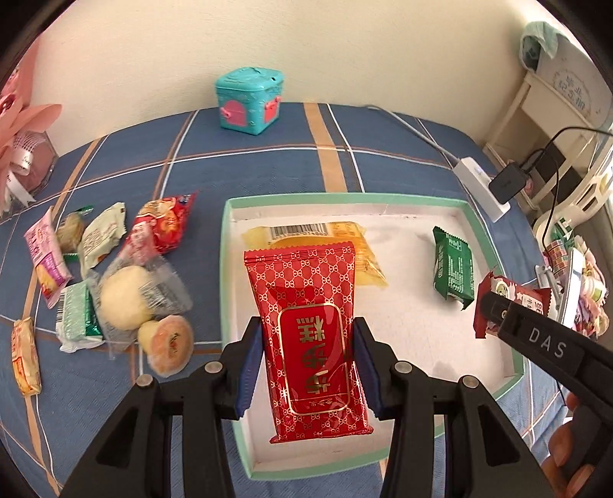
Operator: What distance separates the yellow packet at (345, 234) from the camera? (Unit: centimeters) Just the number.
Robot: 17.5
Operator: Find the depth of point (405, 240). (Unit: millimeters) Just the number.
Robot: 236
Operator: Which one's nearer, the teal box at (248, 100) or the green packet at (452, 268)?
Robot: green packet
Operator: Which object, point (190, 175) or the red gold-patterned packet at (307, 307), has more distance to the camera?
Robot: point (190, 175)
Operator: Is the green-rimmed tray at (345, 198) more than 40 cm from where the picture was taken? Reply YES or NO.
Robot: NO
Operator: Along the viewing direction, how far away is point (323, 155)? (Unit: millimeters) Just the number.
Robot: 276
